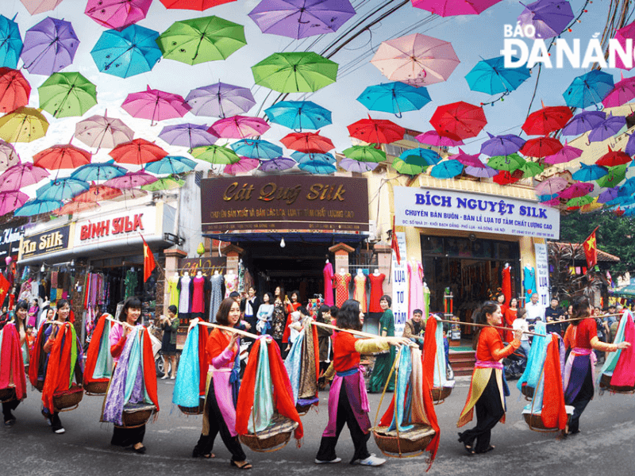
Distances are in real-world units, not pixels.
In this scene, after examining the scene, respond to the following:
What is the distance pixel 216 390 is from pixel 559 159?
907cm

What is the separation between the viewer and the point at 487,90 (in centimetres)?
737

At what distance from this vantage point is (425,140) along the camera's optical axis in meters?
8.84

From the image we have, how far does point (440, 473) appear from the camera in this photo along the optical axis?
4.12 metres

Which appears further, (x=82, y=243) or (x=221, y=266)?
(x=82, y=243)

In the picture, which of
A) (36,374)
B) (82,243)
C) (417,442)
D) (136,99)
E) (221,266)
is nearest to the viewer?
(417,442)

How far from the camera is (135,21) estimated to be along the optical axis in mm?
5229

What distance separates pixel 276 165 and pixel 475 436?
27.8 ft

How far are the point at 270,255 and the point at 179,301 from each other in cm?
311

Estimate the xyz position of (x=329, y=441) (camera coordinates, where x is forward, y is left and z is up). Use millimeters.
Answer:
(4314, -112, -2018)

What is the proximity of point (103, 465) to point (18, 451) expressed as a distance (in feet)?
3.82

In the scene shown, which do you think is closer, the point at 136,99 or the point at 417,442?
the point at 417,442

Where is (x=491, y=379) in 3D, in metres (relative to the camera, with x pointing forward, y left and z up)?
(4.71, -1.86, -1.52)

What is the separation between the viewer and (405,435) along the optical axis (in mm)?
3780

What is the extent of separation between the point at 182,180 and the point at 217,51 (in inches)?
268

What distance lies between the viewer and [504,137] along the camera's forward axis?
8952mm

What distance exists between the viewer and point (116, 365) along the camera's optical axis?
15.2ft

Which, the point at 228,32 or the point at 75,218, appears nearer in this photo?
the point at 228,32

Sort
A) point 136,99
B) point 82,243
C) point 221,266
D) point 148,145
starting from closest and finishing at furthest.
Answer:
point 136,99
point 148,145
point 221,266
point 82,243

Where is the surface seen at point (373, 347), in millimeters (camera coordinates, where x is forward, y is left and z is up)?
(4069, -519, -1024)

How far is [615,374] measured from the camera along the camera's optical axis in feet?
19.7

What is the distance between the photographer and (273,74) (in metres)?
6.59

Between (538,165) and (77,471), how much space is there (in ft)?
34.1
